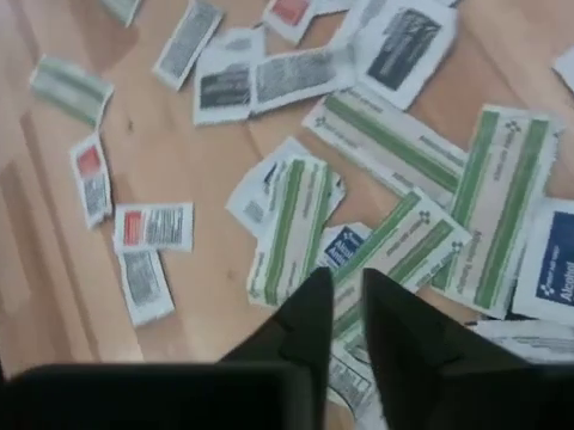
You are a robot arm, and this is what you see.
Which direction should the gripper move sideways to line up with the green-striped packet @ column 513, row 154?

Right.

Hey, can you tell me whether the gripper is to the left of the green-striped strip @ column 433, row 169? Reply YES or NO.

YES.

